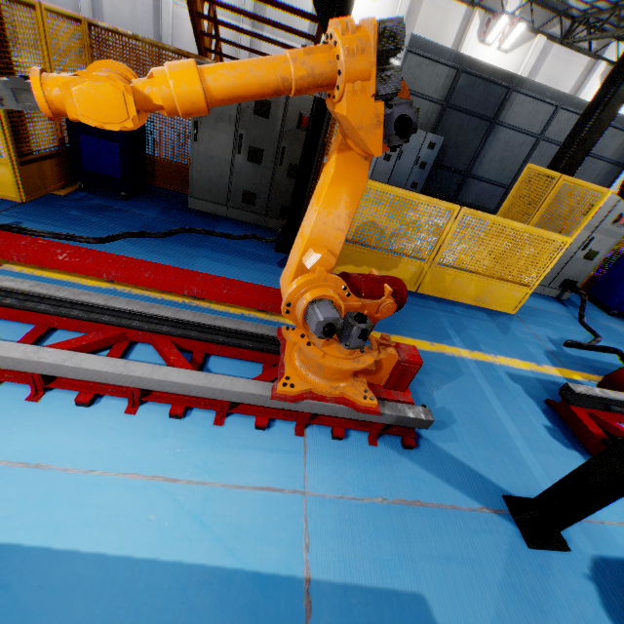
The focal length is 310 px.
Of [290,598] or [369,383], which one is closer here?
[290,598]

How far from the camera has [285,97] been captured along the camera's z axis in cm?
476

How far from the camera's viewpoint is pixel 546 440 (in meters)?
3.28

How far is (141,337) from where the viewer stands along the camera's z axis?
279 cm

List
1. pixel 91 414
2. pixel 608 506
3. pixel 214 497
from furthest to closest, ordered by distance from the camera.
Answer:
pixel 608 506 → pixel 91 414 → pixel 214 497

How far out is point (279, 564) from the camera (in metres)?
1.84

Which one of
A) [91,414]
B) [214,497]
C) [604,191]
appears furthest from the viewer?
[604,191]

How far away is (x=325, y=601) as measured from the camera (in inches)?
69.4

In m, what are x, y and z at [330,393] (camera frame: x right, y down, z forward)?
(0.14, 0.62, 2.37)

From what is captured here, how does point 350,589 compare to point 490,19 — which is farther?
point 490,19

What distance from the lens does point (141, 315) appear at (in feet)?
9.26

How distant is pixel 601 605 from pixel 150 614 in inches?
113

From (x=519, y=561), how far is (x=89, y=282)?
180 inches

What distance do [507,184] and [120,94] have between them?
1514 centimetres

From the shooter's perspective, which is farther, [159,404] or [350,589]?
[159,404]

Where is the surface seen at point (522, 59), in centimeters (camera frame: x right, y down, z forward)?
(1212, -1454, 1800)

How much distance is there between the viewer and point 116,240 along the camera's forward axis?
4.18 meters

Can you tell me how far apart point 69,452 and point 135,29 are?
23.3 meters

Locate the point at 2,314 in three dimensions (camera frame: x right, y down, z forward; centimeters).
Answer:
(-258, 2, 260)

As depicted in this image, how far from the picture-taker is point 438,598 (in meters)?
1.92

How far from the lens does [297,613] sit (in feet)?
5.55

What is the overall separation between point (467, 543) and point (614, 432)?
2.64m

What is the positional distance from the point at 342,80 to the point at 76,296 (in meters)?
2.62
